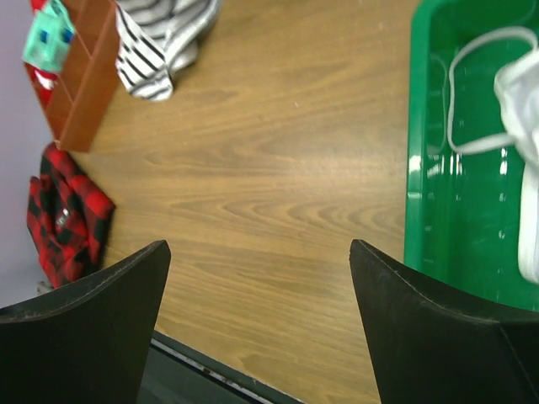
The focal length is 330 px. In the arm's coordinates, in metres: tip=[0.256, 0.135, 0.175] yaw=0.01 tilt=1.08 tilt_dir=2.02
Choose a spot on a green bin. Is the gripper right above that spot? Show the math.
Green bin: at (463, 198)
Spot straight below the gripper: (383, 234)
Gap right in the picture ≈ 0.060 m
Gap up in the picture ≈ 0.026 m
Picture right, in the arm's axes = (cos(yaw), sin(yaw)) = (cos(0.01), sin(0.01)) = (1.000, 0.010)
Picture up, in the arm's axes = (-sin(yaw), cos(yaw)) = (-0.010, 1.000)
Move = gap right × picture right + gap up × picture up = 0.060 × (1.000, 0.010) + 0.026 × (-0.010, 1.000) = (0.060, 0.027) m
New position = tip + move = (0.256, 0.135) + (0.060, 0.027) = (0.316, 0.162) m
Distance to move = √(0.060² + 0.027²) = 0.066 m
Lined up (within 0.02 m)? 0.066 ≥ 0.02, so no
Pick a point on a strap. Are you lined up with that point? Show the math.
Strap: at (498, 140)
Spot straight below the gripper: (383, 234)
Gap right in the picture ≈ 0.084 m
Gap up in the picture ≈ 0.064 m
Picture right, in the arm's axes = (cos(yaw), sin(yaw)) = (cos(0.01), sin(0.01)) = (1.000, 0.010)
Picture up, in the arm's axes = (-sin(yaw), cos(yaw)) = (-0.010, 1.000)
Move = gap right × picture right + gap up × picture up = 0.084 × (1.000, 0.010) + 0.064 × (-0.010, 1.000) = (0.083, 0.065) m
New position = tip + move = (0.256, 0.135) + (0.083, 0.065) = (0.339, 0.200) m
Distance to move = √(0.083² + 0.065²) = 0.105 m
Lined up (within 0.02 m)? 0.105 ≥ 0.02, so no
